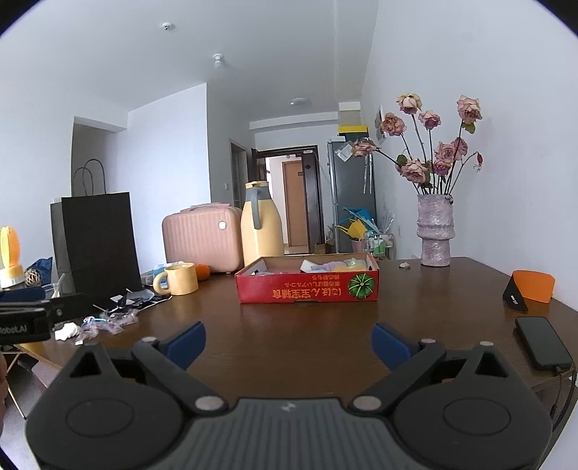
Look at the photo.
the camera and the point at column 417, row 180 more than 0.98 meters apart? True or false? false
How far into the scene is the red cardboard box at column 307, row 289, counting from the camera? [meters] Maybe 0.601 meters.
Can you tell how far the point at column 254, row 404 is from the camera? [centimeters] Close to 6.0 centimeters.
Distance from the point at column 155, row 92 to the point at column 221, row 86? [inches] That's roughly 35.5 inches.
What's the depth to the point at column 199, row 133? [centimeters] Depth: 296.5 centimeters.
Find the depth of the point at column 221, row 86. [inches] Its depth is about 117.7 inches.
